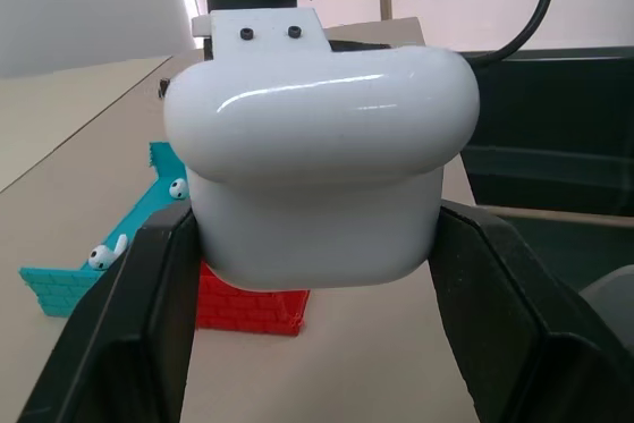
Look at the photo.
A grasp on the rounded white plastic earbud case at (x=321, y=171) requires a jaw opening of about 5.3 cm.
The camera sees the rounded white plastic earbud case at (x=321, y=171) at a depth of 7.2 cm.
